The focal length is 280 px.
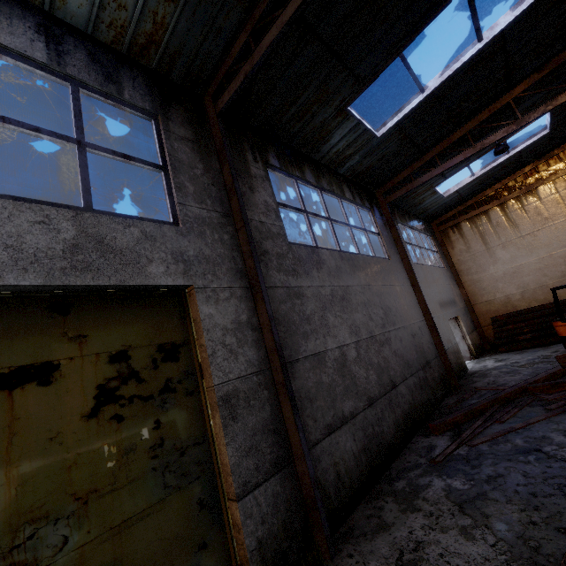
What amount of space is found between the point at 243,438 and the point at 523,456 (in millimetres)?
4756

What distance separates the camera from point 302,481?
13.1ft

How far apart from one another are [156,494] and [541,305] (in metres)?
16.9

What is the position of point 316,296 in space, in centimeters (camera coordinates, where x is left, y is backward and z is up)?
(-70, -596, -29)

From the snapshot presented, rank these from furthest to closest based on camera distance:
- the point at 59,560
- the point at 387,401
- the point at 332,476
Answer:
the point at 387,401, the point at 332,476, the point at 59,560

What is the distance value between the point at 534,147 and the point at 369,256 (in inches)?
433

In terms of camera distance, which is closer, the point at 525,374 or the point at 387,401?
the point at 387,401

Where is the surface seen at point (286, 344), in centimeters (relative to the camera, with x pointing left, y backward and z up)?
(-5, -482, -105)

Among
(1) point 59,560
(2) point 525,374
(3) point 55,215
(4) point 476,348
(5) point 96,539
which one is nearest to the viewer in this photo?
(1) point 59,560

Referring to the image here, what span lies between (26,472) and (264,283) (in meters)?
3.32

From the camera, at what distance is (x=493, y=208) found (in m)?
15.6

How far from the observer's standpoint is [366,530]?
4.04m

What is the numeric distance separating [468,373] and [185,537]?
1197cm

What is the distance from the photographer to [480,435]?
591 centimetres

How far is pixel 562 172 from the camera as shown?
44.8 ft

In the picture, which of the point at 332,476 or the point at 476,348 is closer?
the point at 332,476

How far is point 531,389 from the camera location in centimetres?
724

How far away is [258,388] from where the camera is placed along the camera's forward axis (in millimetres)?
4102

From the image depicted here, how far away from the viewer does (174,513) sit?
9.94ft

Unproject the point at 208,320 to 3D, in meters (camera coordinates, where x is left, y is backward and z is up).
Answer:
(1.03, -3.92, -0.52)

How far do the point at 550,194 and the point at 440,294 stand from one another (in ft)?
25.4

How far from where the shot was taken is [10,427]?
2.42m

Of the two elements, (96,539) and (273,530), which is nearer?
(96,539)
